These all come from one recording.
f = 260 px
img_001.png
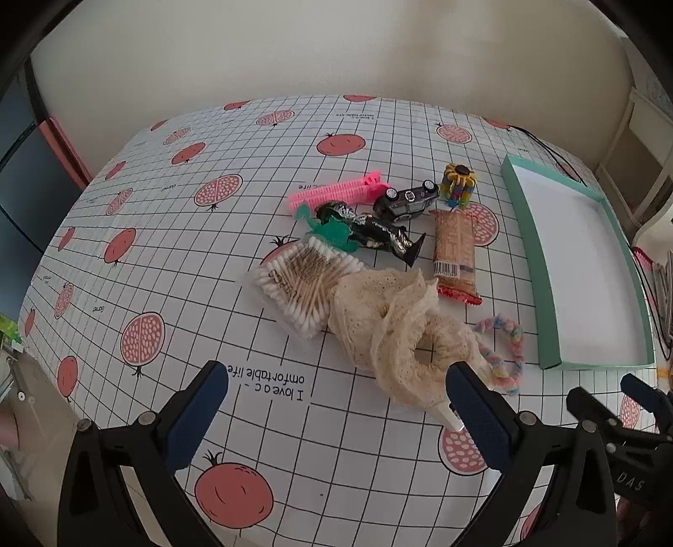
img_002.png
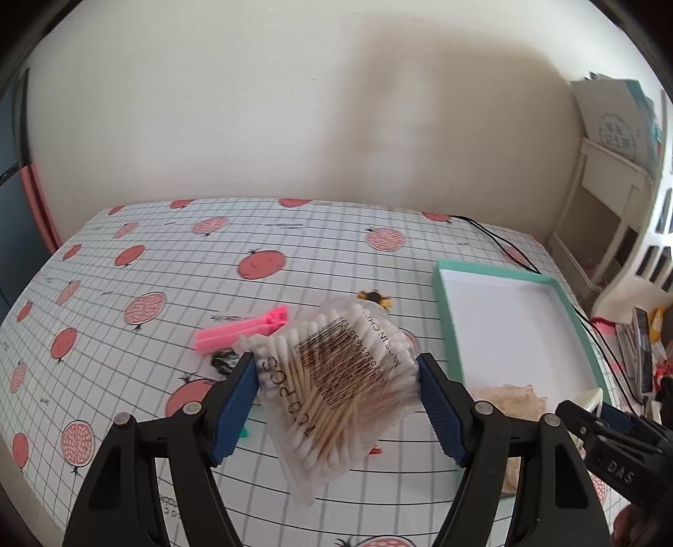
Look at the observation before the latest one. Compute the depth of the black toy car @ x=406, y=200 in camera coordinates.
0.232m
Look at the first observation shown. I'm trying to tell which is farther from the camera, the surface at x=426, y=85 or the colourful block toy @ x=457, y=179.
The surface at x=426, y=85
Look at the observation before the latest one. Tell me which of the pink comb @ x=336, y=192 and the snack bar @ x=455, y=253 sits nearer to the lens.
The snack bar
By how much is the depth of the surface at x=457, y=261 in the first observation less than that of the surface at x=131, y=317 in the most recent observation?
0.074m
